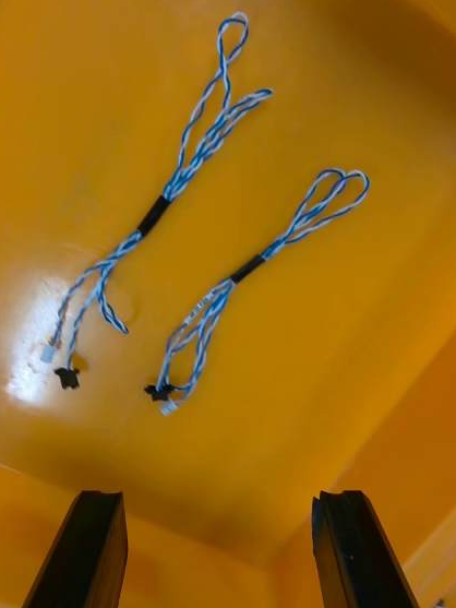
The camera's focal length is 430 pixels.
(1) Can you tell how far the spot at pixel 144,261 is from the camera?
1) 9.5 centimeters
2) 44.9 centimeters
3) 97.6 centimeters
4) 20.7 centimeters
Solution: 4)
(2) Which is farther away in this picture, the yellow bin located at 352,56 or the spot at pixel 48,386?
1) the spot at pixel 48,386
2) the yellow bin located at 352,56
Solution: 1)
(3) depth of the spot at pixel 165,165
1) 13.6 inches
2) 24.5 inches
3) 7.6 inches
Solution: 3)
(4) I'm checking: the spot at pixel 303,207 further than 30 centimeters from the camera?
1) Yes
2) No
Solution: 2)
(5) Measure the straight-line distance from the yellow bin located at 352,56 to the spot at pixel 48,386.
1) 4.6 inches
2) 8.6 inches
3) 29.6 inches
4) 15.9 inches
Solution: 2)
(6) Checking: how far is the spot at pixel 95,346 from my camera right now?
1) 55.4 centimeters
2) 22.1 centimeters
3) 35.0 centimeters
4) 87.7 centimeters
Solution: 2)
